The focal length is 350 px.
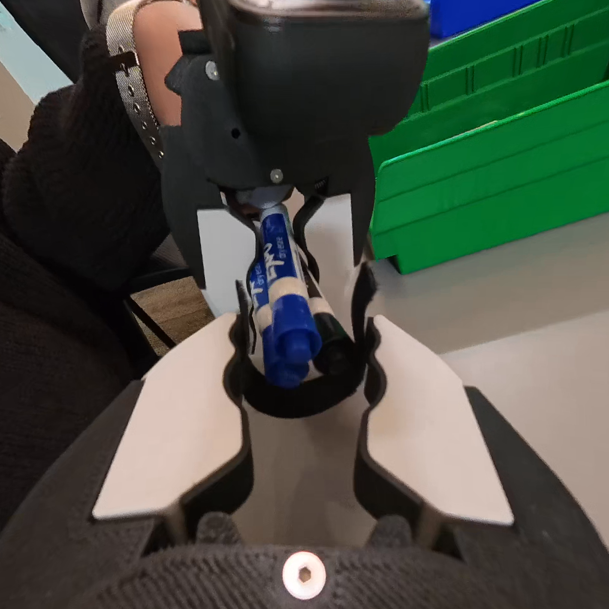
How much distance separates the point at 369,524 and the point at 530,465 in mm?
129

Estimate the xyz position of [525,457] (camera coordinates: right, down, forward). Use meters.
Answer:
(0.047, 0.033, 0.071)

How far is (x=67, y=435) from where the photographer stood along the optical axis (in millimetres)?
218

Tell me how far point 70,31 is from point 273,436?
110.8 centimetres

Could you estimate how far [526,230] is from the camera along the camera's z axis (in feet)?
0.905

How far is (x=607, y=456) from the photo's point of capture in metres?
0.158

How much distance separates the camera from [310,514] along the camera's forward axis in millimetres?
182

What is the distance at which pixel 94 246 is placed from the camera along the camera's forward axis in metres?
0.280

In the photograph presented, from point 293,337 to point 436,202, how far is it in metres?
0.178

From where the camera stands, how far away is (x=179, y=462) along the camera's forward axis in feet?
0.224

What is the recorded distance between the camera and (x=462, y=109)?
1.298 ft

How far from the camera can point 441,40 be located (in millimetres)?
612

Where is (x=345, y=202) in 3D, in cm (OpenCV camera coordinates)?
(2.1, -4.9, 17.7)

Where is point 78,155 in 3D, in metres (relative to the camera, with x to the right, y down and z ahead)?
(-0.150, -0.096, 0.241)

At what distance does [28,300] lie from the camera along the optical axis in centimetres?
26.0

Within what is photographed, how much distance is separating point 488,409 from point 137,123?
229 millimetres
